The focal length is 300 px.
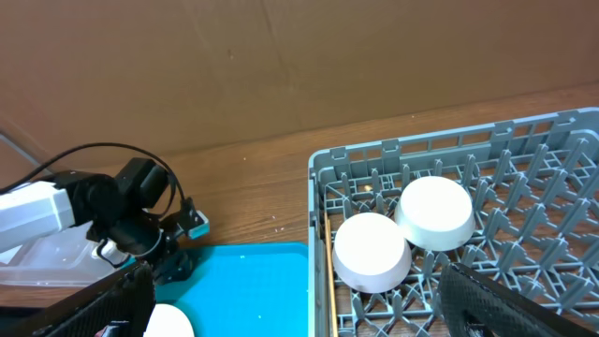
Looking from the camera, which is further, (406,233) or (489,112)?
(489,112)

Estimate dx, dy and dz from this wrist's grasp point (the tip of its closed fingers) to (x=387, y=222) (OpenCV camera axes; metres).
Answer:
(0.132, 0.046, 0.350)

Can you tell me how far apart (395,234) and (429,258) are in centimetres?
5.7

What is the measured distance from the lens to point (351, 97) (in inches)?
27.69

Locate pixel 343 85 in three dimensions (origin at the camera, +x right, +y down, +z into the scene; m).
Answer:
(0.103, -0.183, 0.680)

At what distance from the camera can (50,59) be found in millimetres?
671

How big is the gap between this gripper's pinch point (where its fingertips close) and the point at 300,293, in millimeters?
443

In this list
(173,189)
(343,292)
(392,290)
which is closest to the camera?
(392,290)

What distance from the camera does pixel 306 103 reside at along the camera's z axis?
2.366 feet

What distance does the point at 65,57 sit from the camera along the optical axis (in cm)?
66.5

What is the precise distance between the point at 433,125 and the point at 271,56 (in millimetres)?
388

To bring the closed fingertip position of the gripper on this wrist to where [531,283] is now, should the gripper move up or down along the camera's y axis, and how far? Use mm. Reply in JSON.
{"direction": "down", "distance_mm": 101}

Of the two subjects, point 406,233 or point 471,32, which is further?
point 471,32

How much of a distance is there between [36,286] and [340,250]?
0.689 m

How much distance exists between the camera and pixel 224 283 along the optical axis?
55.2cm

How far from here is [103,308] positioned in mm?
71

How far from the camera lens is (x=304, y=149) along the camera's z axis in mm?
737

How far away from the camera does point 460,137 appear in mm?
527

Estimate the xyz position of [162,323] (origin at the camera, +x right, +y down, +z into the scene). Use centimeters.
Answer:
(-23.2, 26.9, 51.9)

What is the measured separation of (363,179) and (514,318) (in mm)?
549

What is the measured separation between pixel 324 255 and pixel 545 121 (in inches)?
16.76

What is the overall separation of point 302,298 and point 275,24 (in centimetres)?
50.4

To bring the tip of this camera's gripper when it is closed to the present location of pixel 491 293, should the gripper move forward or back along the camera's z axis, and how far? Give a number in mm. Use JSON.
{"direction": "back", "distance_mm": 23}

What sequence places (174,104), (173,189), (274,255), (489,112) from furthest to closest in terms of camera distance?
(174,104), (489,112), (274,255), (173,189)

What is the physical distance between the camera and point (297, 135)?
780 mm

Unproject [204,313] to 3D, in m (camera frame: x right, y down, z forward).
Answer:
(-0.160, 0.252, 0.523)
